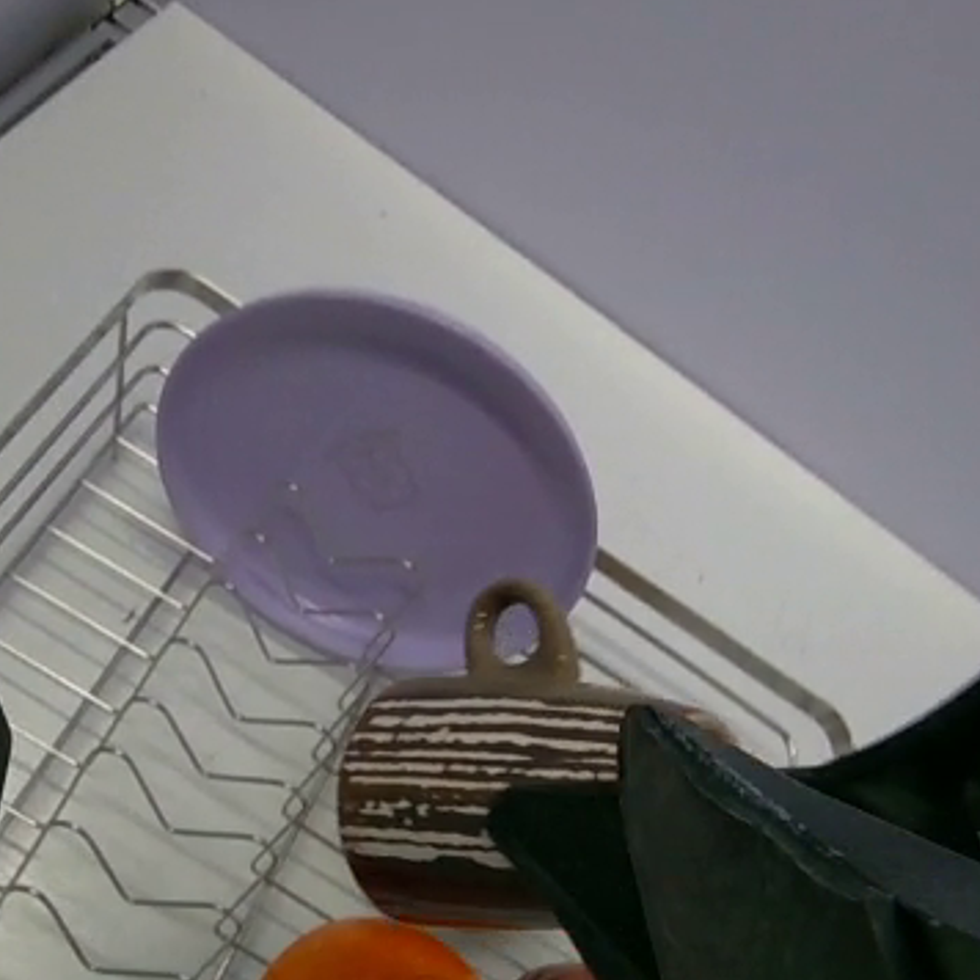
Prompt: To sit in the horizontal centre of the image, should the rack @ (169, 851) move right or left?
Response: right

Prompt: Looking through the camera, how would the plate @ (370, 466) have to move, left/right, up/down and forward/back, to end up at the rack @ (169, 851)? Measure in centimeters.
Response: left by 9.0 cm / down by 17.2 cm / forward by 0.7 cm

